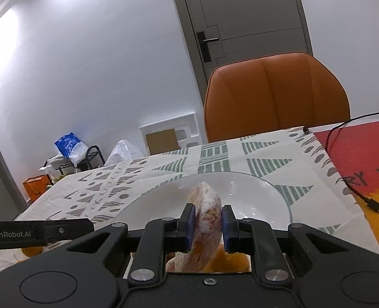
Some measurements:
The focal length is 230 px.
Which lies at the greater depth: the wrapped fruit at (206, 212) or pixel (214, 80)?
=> Pixel (214, 80) is farther.
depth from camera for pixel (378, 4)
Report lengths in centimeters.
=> Looks like 50.8cm.
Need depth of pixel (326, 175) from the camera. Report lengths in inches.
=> Depth: 10.3in.
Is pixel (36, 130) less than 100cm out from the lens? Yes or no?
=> no
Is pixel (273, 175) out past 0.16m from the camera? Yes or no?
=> yes
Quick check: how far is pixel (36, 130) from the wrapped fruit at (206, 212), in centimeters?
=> Approximately 255.2cm.
